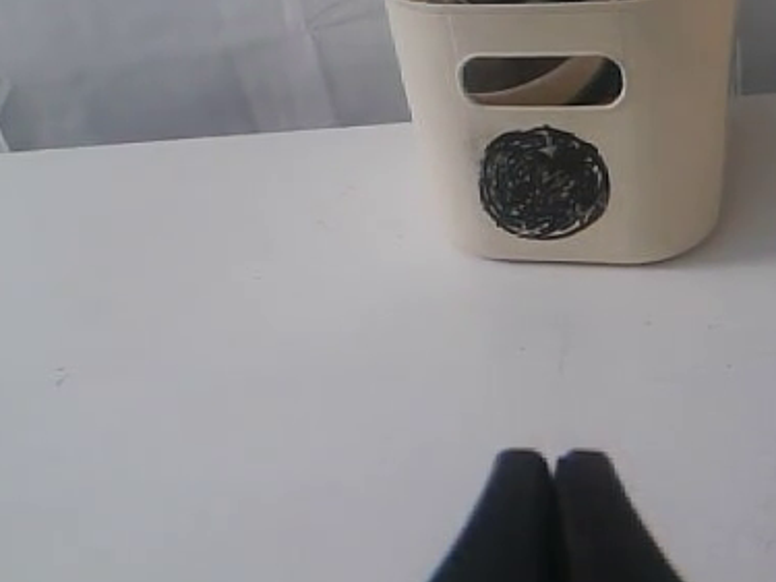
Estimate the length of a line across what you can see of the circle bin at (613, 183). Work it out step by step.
Physical size ≈ 15.6 cm
Opposite edges: (402, 74), (727, 74)
Apparent size = 727 − 402 = 325 px
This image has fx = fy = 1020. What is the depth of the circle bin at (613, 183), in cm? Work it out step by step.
Depth = focal length × physical size / apparent size = 1020 × 15.6 / 325 = 49.0 cm
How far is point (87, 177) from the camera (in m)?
0.695
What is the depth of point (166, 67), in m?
0.786
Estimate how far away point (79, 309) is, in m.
0.542
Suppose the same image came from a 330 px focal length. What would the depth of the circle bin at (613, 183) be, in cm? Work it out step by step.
Depth = focal length × physical size / apparent size = 330 × 15.6 / 325 = 15.8 cm
